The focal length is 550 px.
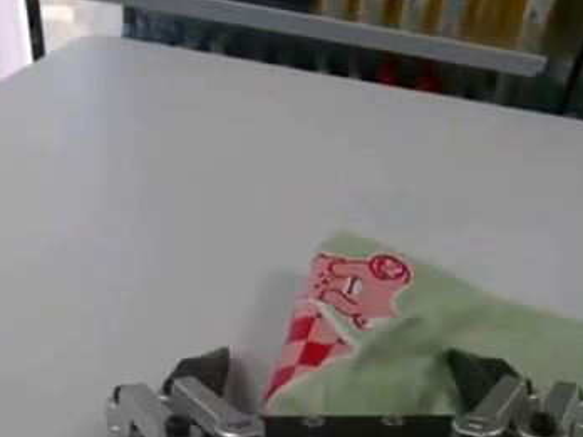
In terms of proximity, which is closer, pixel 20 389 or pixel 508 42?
pixel 20 389

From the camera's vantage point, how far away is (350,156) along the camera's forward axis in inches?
16.18

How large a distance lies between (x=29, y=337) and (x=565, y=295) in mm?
277

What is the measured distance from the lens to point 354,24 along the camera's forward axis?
3.255ft

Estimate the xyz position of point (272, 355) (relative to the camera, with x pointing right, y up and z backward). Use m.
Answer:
(-0.008, -0.062, -0.246)

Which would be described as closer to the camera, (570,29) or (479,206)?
(479,206)

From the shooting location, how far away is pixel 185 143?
39.7 centimetres

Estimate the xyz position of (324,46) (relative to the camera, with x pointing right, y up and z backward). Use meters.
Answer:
(0.074, 0.382, -1.227)

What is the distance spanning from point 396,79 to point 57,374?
39.68 inches

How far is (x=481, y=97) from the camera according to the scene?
125.9cm

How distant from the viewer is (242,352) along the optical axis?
24.6cm

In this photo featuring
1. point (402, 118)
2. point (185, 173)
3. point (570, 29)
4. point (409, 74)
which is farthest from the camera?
point (409, 74)

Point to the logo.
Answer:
(342, 305)

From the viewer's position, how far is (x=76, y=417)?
0.687ft

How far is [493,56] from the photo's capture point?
0.988 meters

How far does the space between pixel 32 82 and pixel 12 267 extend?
0.750 ft

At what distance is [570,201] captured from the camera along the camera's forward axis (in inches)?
15.55
